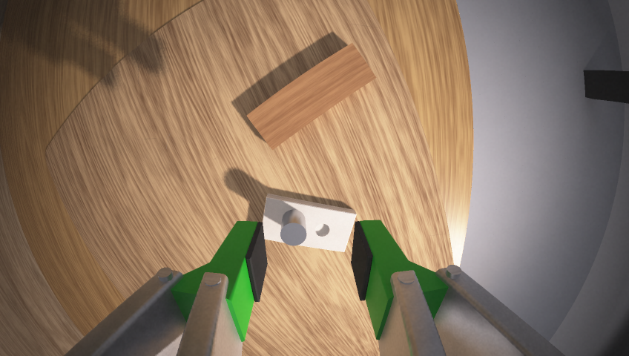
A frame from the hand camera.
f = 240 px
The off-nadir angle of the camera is 16 degrees.
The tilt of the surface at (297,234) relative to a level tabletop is 0 degrees.
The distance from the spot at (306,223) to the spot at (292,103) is 8.8 centimeters.
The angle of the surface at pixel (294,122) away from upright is 90 degrees.
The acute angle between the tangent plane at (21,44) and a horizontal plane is 0 degrees.
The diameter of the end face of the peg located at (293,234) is 1.8 centimeters.
